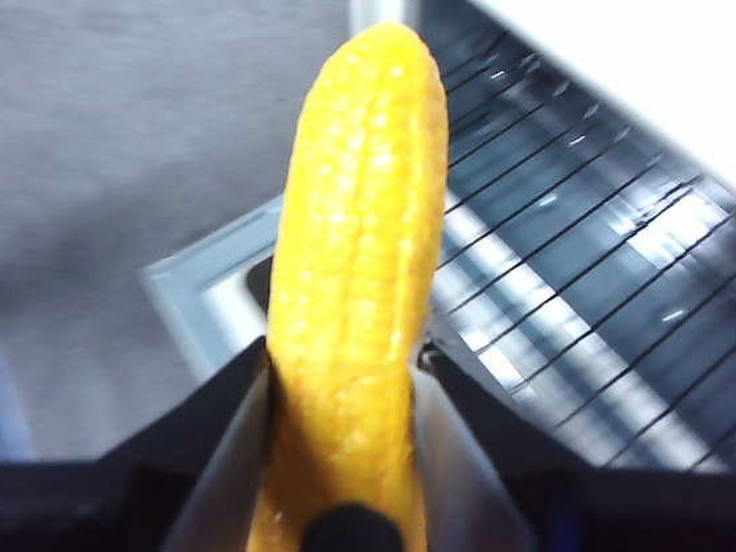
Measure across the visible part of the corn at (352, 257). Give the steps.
Actual size ≈ 9.2 cm
Opposite edges: (339, 504), (364, 31)
Size in pixels = √((364 - 339)² + (504 - 31)²) = 474 px
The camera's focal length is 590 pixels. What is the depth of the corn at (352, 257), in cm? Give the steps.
Distance from the camera = focal length · actual size / size in pixels = 590 · 9.2 / 474 = 11.5 cm
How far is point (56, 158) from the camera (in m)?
0.448
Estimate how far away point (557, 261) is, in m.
0.369
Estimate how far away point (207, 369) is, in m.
0.358
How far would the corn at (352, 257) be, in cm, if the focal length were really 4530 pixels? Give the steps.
Distance from the camera = focal length · actual size / size in pixels = 4530 · 9.2 / 474 = 87.9 cm
